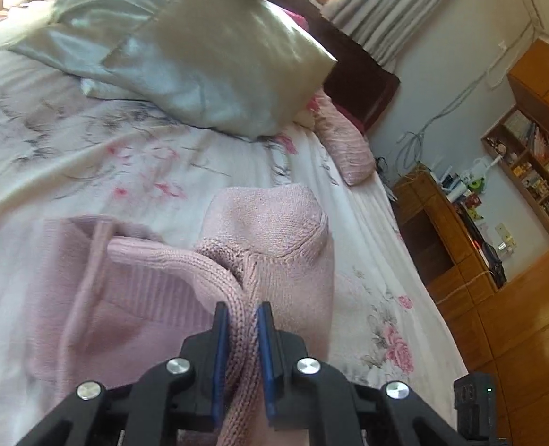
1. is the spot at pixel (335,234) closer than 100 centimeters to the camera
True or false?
True.
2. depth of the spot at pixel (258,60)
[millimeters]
555 millimeters.
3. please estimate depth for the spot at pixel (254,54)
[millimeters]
548 millimeters.
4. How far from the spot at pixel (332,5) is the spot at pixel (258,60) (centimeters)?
102.3 centimeters.
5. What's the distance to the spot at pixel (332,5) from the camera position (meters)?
1.151 meters.
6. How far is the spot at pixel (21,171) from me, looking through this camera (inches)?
9.7 inches.
